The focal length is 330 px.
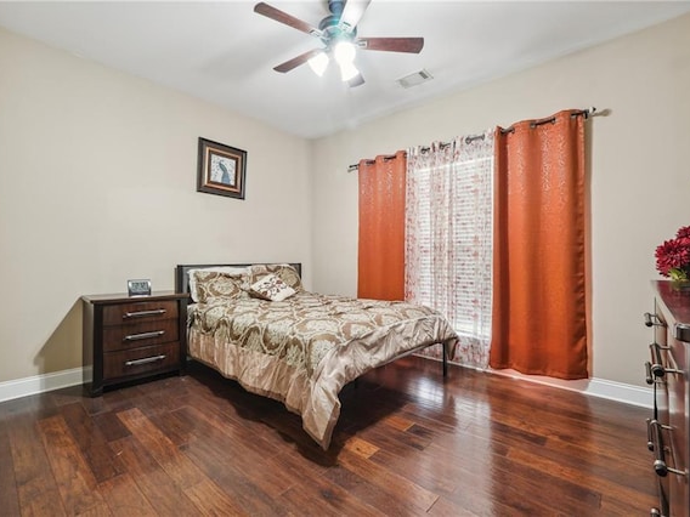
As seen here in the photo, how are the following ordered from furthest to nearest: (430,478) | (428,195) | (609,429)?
(428,195), (609,429), (430,478)

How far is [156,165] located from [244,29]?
5.05 ft

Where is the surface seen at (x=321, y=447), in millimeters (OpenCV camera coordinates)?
(-133, 1044, 1805)

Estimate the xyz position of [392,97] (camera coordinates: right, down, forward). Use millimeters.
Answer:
(505, -1706, 3482)

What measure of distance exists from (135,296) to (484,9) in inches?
132

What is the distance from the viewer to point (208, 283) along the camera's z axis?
3176 mm

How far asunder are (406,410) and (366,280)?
5.84 feet

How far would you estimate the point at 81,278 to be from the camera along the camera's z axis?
269 centimetres

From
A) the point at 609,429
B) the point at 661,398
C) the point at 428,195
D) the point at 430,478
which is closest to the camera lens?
the point at 661,398

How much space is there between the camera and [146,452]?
174 centimetres

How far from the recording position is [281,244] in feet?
14.2

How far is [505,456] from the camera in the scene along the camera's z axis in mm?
1765

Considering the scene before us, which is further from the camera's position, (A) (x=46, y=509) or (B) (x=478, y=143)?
(B) (x=478, y=143)

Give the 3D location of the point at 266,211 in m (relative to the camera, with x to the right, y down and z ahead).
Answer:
(-1.01, -0.60, 4.15)

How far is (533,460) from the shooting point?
1733mm

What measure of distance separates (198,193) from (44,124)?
1295mm

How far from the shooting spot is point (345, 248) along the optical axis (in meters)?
4.29

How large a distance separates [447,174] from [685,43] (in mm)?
1762

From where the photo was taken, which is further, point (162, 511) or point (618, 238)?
point (618, 238)

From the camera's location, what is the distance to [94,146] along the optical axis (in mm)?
2759

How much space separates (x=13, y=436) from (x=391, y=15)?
3.55 metres

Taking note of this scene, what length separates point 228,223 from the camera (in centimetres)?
374

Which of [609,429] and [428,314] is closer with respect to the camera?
[609,429]
